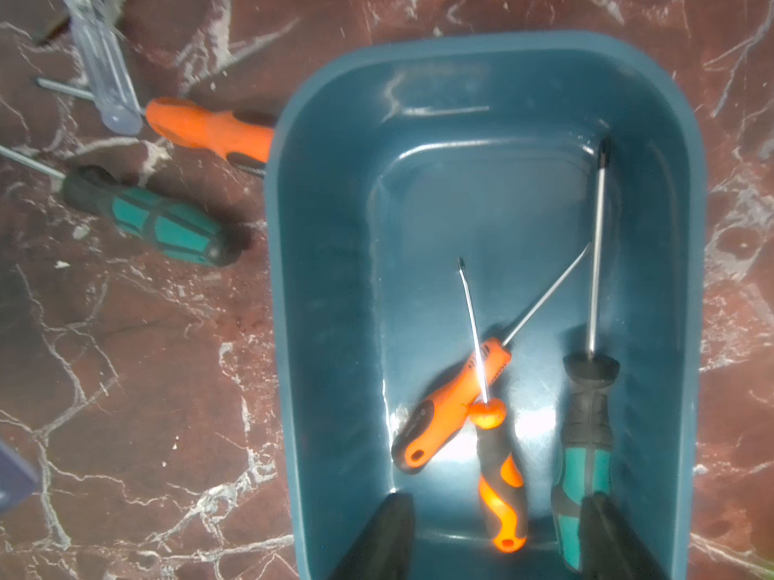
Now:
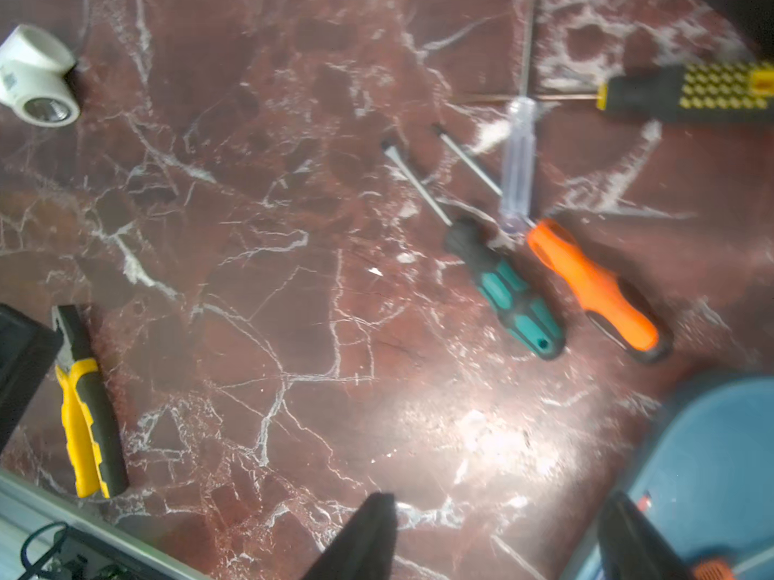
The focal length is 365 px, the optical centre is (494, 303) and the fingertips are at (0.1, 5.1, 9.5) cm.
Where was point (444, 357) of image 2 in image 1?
[169, 308]
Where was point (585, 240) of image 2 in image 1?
[216, 102]
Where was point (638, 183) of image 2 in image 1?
[236, 20]
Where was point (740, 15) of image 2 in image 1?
out of view
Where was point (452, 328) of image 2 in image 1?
[160, 274]
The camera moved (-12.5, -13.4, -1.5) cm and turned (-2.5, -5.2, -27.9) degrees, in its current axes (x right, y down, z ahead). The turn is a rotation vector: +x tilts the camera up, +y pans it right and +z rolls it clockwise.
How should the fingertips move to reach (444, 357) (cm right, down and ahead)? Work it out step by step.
Match in image 1: (169, 308)
Lens distortion: small
Without the rotation = (169, 308) rotated by (2.5, 5.2, 27.9) degrees = (257, 157)
Disparity in y = 157 - 357 = -200 px
Pixels from centre = 157 - 303 = -146 px
Depth = (focal length * move down - pixels from centre * move ahead) / disparity = (365 * (-13.4) - (-146) * (-1.5)) / (-200) = (-4891 - 219) / (-200) = -5110 / (-200) = 25.6 cm
Right of the camera ≈ -3.5 cm
Down from the camera ≈ 3.5 cm
From the fingertips = (right, down, depth) - fingertips = (-3.5, 3.5, 25.6) - (0.1, 5.1, 9.5) = (-3.6, -1.6, 16.1) cm
Would the fingertips close on that exact spot? no
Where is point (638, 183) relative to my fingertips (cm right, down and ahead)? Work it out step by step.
Match in image 1: (236, 20)
Lens distortion: small
Without the rotation = (236, 20) rotated by (2.5, 5.2, 27.9) degrees = (434, -75)
Disparity in y = -75 - 183 = -258 px
Pixels from centre = -75 - 303 = -378 px
Depth = (focal length * move down - pixels from centre * move ahead) / disparity = (365 * (-13.4) - (-378) * (-1.5)) / (-258) = (-4891 - 567) / (-258) = -5458 / (-258) = 21.2 cm
Right of the camera ≈ 8.3 cm
Down from the camera ≈ -6.5 cm
From the fingertips = (right, down, depth) - fingertips = (8.3, -6.5, 21.2) - (0.1, 5.1, 9.5) = (8.2, -11.6, 11.7) cm
Would the fingertips close on that exact spot? no
